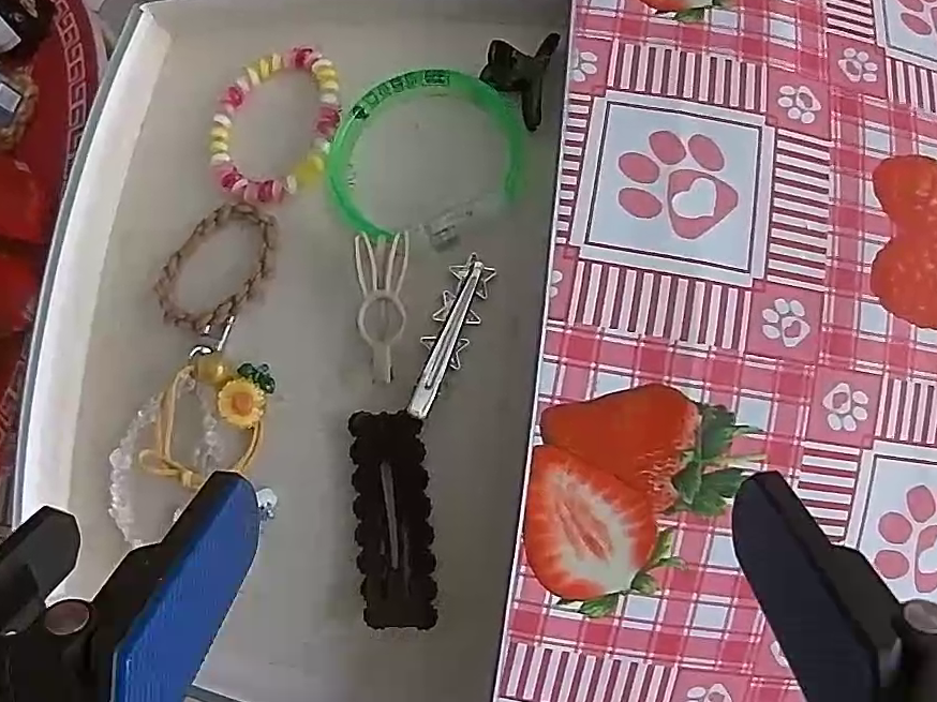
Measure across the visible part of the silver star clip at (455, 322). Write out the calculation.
Real size: about 6.0 cm
Opposite edges: (415, 416), (481, 262)
Apparent size = sqrt((481 - 415)^2 + (416 - 262)^2) = 168 px
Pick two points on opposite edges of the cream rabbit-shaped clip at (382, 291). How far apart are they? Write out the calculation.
Real size: about 5.6 cm
Opposite edges: (381, 234), (384, 382)
Apparent size = sqrt((384 - 381)^2 + (382 - 234)^2) = 148 px
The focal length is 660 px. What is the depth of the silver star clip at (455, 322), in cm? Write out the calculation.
Distance = focal length * real size / apparent size = 660 * 6.0 / 168 = 23.6 cm
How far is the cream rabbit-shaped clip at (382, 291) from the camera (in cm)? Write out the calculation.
Distance = focal length * real size / apparent size = 660 * 5.6 / 148 = 25.0 cm
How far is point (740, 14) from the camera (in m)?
0.258
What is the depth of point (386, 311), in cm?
24.5
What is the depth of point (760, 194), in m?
0.242
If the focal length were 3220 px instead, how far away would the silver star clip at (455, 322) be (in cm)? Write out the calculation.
Distance = focal length * real size / apparent size = 3220 * 6.0 / 168 = 115.0 cm
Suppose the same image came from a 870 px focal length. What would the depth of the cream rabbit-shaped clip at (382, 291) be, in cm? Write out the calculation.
Distance = focal length * real size / apparent size = 870 * 5.6 / 148 = 32.9 cm
